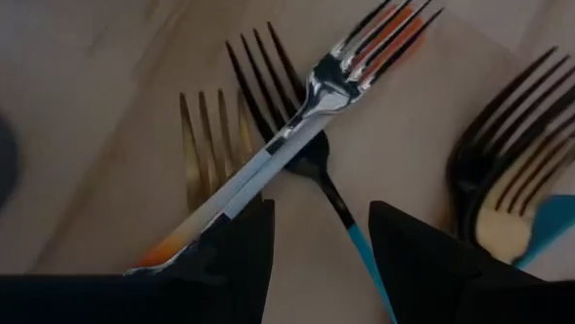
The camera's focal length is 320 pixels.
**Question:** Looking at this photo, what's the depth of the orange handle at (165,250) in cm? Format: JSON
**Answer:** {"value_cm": 10.5}

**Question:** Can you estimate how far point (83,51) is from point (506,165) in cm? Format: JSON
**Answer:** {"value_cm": 15.9}

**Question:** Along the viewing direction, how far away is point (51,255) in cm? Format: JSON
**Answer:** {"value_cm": 10.8}

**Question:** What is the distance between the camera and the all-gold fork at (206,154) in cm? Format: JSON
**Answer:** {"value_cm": 11.6}

